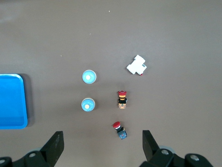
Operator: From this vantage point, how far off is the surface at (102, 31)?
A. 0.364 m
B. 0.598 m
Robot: B.
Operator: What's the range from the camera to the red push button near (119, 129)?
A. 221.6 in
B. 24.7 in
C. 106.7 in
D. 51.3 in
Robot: B.
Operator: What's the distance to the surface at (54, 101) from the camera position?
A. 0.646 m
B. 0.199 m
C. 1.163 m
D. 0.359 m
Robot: A.
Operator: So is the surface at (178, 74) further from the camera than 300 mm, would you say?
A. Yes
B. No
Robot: A.
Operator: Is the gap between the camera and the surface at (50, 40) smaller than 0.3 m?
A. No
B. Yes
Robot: A.
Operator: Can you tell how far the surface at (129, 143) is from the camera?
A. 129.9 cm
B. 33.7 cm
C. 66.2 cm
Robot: C.
